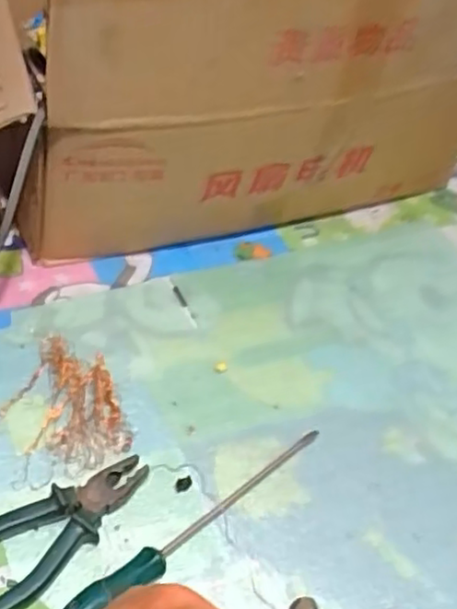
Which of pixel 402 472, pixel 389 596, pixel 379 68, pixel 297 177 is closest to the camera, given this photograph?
pixel 389 596

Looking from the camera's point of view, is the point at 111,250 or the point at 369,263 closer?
the point at 111,250

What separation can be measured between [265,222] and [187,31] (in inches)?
10.78

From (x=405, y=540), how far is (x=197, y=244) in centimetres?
39.0

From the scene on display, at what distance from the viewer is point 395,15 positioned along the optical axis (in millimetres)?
650

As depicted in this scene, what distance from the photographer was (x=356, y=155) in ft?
2.56

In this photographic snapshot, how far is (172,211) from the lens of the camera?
72.1 centimetres

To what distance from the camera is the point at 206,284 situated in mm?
752

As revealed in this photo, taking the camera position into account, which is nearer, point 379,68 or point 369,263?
point 379,68

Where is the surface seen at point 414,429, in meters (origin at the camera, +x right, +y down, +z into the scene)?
(0.163, 0.117, 0.642)

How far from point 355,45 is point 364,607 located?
1.560 feet

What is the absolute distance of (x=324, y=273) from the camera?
2.613 ft

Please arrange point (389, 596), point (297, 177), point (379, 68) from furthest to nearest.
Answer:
point (297, 177) > point (379, 68) > point (389, 596)

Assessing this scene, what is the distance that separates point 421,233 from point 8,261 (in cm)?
49.4

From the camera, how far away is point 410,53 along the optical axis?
69.9cm

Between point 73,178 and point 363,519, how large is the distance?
398 mm

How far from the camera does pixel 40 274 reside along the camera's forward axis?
706 millimetres

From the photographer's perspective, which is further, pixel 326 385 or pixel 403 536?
pixel 326 385

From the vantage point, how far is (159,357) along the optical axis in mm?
656

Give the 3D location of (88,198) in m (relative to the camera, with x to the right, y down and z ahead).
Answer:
(-0.140, -0.104, 0.666)

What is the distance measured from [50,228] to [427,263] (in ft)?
1.42

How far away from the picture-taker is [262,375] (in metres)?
0.66

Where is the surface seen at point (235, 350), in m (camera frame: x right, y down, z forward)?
(0.004, 0.047, 0.673)
